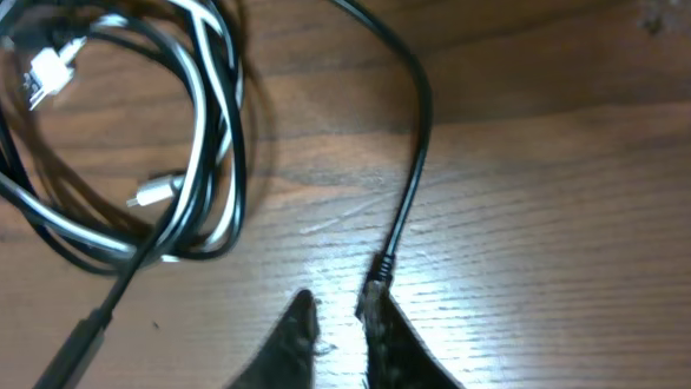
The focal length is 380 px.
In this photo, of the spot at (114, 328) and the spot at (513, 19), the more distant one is the spot at (114, 328).
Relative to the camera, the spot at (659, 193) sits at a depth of 134 mm.
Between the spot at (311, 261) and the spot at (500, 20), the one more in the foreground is the spot at (500, 20).
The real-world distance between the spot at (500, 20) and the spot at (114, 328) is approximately 226 mm.
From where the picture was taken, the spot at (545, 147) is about 137 mm away.
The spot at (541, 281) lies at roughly 148 mm from the camera.
